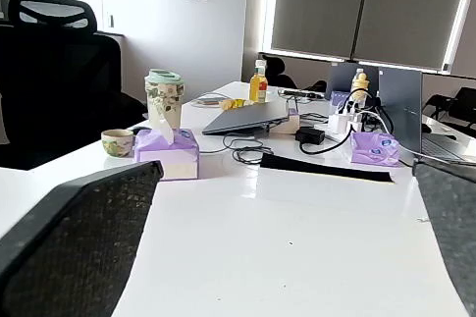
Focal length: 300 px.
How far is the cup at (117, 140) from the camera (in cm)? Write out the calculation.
Actual span ≈ 5.2 cm
Opposite edges: (117, 130), (117, 156)
Span in pixels = 156 − 130 = 26 px
Depth = focal length × actual span ÷ span in pixels = 300 × 5.2 ÷ 26 = 60.0 cm
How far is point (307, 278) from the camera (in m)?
0.326
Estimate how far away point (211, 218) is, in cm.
41.4
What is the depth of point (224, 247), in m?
0.358
